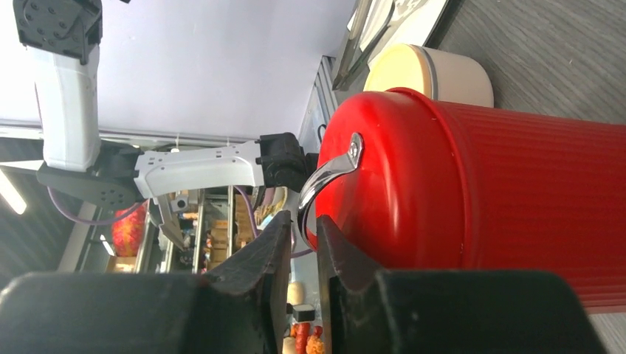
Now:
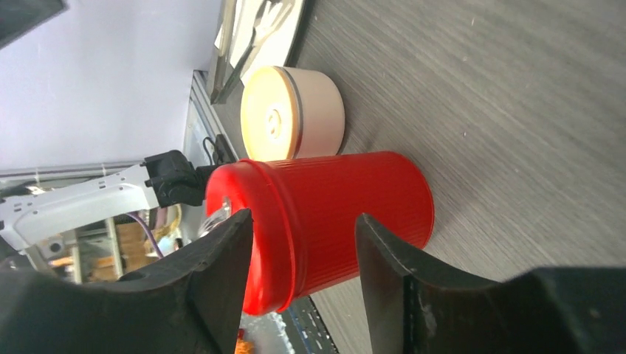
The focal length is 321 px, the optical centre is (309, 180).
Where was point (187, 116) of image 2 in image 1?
[308, 101]
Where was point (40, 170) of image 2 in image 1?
[180, 135]
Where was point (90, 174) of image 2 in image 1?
[217, 145]
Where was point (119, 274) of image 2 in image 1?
[230, 239]
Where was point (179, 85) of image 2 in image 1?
[306, 71]
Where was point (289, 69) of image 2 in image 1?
[429, 50]
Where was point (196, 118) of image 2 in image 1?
[317, 104]
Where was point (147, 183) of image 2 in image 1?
[257, 160]
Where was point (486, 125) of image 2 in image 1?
out of view
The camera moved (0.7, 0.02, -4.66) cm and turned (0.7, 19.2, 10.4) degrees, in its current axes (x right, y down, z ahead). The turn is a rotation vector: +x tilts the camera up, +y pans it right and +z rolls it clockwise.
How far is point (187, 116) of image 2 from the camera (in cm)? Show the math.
In image 1: (308, 101)
Lens distortion: small
Corrected for the turn = (308, 101) rotated by (-0.7, -19.2, -10.4) degrees = (182, 112)
Disparity in x = 182 - 187 = -5 px, too small to triangulate
Estimated depth ≈ 83.8 cm
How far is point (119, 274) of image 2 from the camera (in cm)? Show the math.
In image 1: (230, 239)
Lens distortion: small
Corrected for the turn = (230, 239) rotated by (-0.7, -19.2, -10.4) degrees = (116, 278)
Disparity in y = 278 - 274 = 4 px, too small to triangulate
Estimated depth ≈ 342.2 cm
